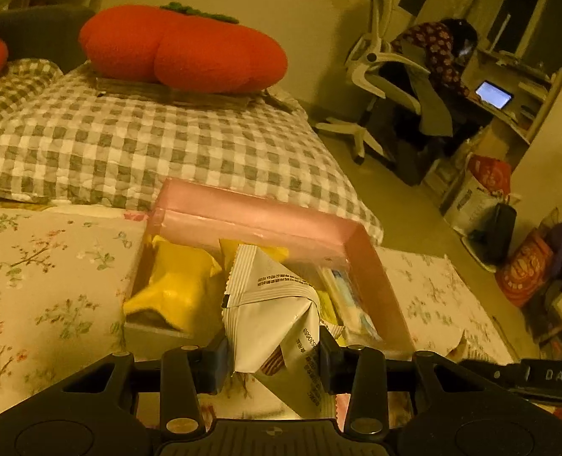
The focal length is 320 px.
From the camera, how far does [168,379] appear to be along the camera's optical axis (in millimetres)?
74

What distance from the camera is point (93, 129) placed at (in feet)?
1.011

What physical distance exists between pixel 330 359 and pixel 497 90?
244.6 cm

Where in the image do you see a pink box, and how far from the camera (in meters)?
(376, 287), 0.338 meters

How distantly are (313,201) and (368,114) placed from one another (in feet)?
5.421

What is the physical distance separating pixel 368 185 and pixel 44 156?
1498 mm

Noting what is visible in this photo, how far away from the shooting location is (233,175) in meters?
0.371

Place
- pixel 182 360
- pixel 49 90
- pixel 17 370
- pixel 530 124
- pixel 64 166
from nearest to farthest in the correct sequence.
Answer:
pixel 182 360 → pixel 17 370 → pixel 64 166 → pixel 49 90 → pixel 530 124

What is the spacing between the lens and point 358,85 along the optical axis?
151.7 centimetres

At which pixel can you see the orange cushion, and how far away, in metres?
(182, 47), 0.354 metres

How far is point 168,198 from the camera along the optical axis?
0.344m

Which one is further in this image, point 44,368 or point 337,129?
point 337,129

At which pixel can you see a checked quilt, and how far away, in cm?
(139, 144), 32.9 cm

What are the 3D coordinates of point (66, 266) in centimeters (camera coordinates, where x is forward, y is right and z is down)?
(24.0, -19.8, 3.1)

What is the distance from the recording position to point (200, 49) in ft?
1.195

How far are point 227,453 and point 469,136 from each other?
1.955 m

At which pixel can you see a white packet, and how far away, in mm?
[270, 317], 125 mm

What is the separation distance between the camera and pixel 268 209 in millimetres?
377

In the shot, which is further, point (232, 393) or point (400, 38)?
point (400, 38)

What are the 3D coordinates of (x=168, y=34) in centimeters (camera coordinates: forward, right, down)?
(34.8, -14.7, -26.6)

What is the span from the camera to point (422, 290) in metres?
0.423
